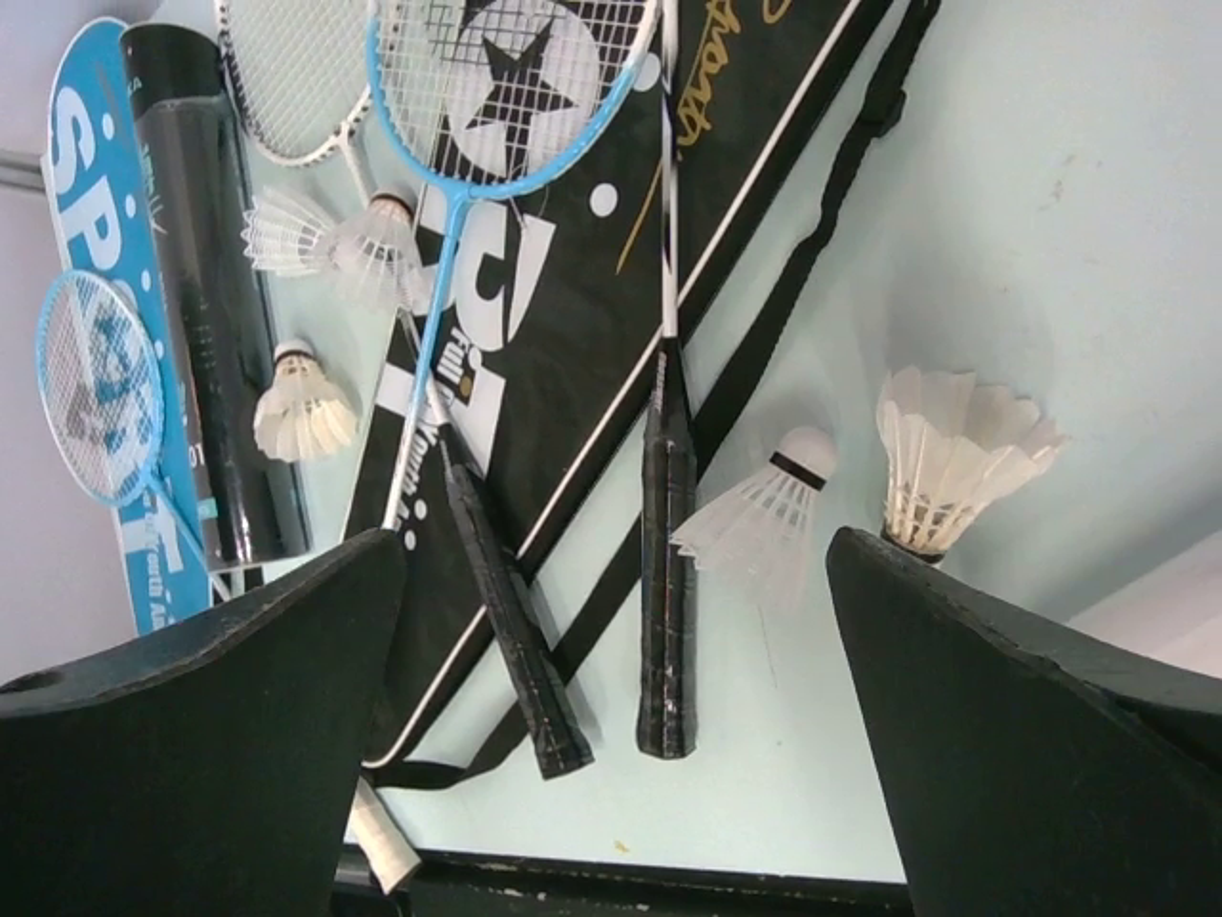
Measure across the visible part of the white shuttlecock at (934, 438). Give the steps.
Actual size ≈ 5.7 cm
Edges: (886, 382), (990, 504)
Apparent size = √((990 − 886)² + (504 − 382)²) = 160 px
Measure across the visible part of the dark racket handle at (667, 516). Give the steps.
Actual size ≈ 20.6 cm
Edges: (667, 339), (667, 757)
Apparent size = 757 − 339 = 418 px
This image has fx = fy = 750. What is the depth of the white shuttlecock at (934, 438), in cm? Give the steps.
Distance from the camera = focal length × actual size ÷ apparent size = 750 × 5.7 ÷ 160 = 26.7 cm
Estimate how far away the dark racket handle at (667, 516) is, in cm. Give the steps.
Distance from the camera = focal length × actual size ÷ apparent size = 750 × 20.6 ÷ 418 = 37.0 cm
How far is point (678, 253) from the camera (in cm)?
35.0
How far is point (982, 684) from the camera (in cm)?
8.9
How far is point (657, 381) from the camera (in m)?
0.353
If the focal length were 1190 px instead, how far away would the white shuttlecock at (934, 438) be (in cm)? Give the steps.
Distance from the camera = focal length × actual size ÷ apparent size = 1190 × 5.7 ÷ 160 = 42.4 cm
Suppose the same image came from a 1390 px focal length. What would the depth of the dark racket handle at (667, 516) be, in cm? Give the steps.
Distance from the camera = focal length × actual size ÷ apparent size = 1390 × 20.6 ÷ 418 = 68.5 cm
